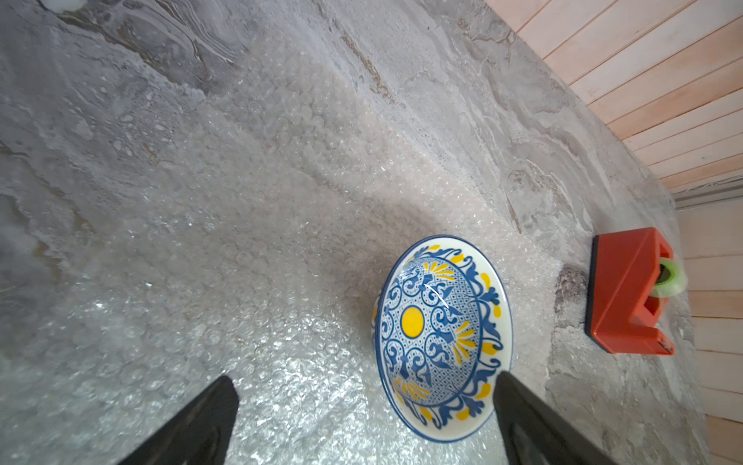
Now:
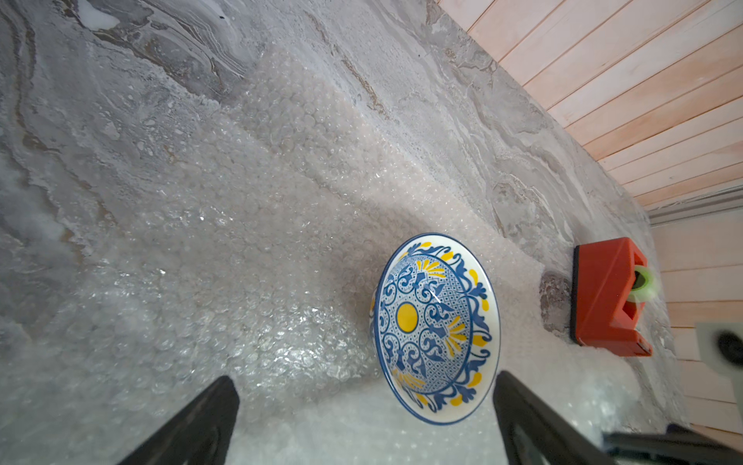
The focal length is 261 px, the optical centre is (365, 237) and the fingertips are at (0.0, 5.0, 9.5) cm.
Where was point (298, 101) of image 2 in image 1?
[294, 91]
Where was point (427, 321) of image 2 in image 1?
[434, 325]
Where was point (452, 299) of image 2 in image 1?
[461, 302]
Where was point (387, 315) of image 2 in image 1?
[391, 320]
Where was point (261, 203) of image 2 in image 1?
[254, 203]
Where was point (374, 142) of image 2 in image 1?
[378, 132]
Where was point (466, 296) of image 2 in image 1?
[477, 301]
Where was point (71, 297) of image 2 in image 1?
[49, 316]
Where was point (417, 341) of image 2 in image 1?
[423, 346]
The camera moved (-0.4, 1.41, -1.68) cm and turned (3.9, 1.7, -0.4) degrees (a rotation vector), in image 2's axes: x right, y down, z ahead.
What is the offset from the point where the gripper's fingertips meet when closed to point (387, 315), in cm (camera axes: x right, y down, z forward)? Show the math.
Same point in image 1: (391, 320)
Lens distortion: small
Corrected for the turn = (391, 320) rotated by (-3.9, -1.7, 0.4) degrees = (383, 340)
Disparity in y = 340 − 315 = 25 px
Pixels from centre = 340 − 237 = 103 px
Depth = (focal length × move down − pixels from centre × move ahead) ÷ disparity = (261 × 1.41 − 103 × (-1.68)) ÷ 25 = (368.01 − (-173.04)) ÷ 25 = 541.05 ÷ 25 = 21.6 cm
Right of the camera ≈ 1.8 cm
Down from the camera ≈ 6.0 cm
Offset = (right, down, depth) − fingertips = (1.8, 6.0, 21.6) − (0.0, 5.0, 9.5) = (1.8, 1.0, 12.1) cm
Would the fingertips close on that exact spot? no
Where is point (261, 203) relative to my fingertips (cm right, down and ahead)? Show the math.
Same point in image 1: (254, 203)
Lens distortion: small
Corrected for the turn = (254, 203) rotated by (-3.9, -1.7, 0.4) degrees = (246, 220)
Disparity in y = 220 − 203 = 17 px
Pixels from centre = 220 − 237 = -17 px
Depth = (focal length × move down − pixels from centre × move ahead) ÷ disparity = (261 × 1.41 − (-17) × (-1.68)) ÷ 17 = (368.01 − 28.56) ÷ 17 = 339.45 ÷ 17 = 20.0 cm
Right of the camera ≈ -7.9 cm
Down from the camera ≈ -2.4 cm
Offset = (right, down, depth) − fingertips = (-7.9, -2.4, 20.0) − (0.0, 5.0, 9.5) = (-7.9, -7.4, 10.5) cm
Would the fingertips close on that exact spot? no
